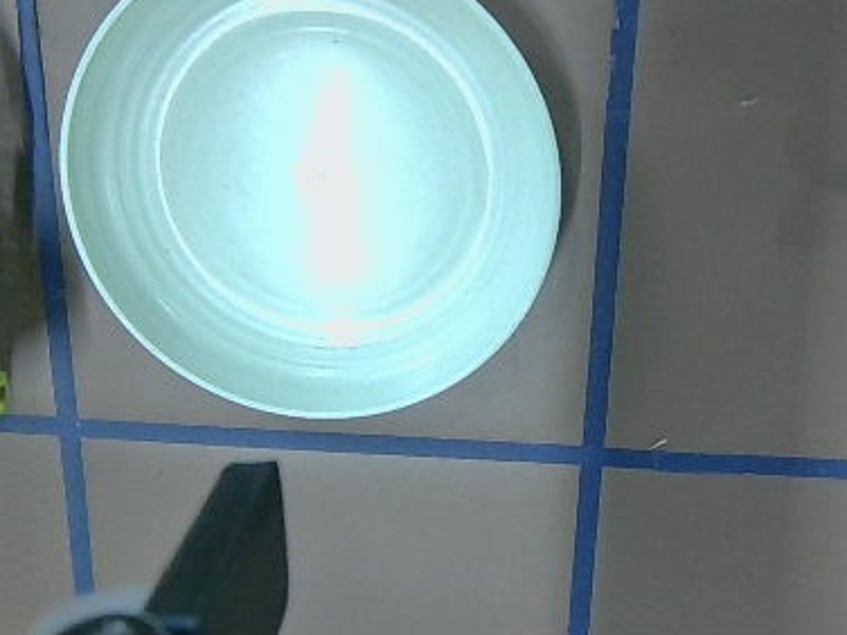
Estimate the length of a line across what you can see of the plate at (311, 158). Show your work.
True span: about 19.5 cm
Edge pixels: (61, 173), (559, 173)
Span in the image = 559 - 61 = 498 px
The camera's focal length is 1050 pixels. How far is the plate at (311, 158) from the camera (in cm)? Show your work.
Depth = focal length * true span / span in the image = 1050 * 19.5 / 498 = 41.1 cm
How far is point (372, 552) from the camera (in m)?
0.491
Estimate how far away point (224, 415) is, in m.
0.472
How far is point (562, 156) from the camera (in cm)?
42.9
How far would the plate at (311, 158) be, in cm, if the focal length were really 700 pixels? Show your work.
Depth = focal length * true span / span in the image = 700 * 19.5 / 498 = 27.4 cm
